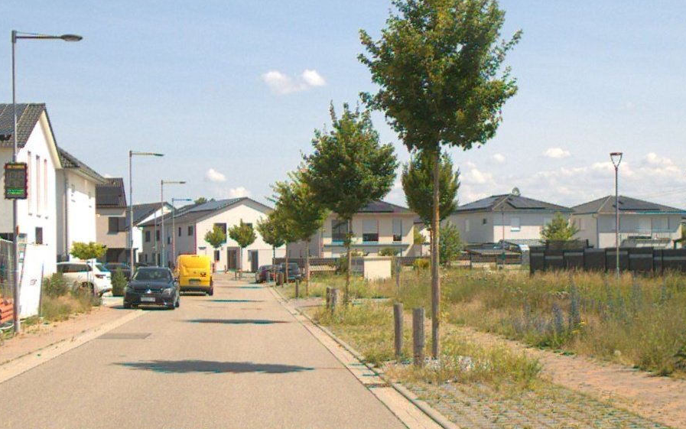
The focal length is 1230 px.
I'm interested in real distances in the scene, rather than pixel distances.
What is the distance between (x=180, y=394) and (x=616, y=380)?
211 inches

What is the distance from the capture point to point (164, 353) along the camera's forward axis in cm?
2146

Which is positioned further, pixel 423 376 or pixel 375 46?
pixel 375 46

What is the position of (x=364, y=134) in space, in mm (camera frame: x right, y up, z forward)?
(589, 2135, 34614)

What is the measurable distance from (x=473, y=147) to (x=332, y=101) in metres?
16.7

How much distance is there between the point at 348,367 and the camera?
18.9m

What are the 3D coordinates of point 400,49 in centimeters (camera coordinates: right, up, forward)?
(84, 230, 1823)

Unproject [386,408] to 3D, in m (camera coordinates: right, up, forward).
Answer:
(0.48, -2.02, 13.49)

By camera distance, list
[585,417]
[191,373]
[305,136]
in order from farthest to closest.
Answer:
[305,136], [191,373], [585,417]

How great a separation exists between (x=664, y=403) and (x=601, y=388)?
5.22 ft

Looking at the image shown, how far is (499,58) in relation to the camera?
61.9 feet

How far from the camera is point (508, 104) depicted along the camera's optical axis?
732 inches

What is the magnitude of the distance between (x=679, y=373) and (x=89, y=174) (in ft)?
162

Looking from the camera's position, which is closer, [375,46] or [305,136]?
[375,46]

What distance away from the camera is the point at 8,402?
13.6 metres

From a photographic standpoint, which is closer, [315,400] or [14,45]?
[315,400]

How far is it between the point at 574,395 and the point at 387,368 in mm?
4110

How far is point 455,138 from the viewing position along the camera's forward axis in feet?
60.4

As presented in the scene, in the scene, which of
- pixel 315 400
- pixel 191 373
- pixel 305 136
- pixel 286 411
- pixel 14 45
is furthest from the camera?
pixel 305 136

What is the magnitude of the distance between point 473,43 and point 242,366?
579 centimetres

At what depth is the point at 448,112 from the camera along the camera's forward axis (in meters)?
18.5

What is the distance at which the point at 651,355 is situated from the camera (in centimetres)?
1706

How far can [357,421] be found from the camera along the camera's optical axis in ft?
40.3
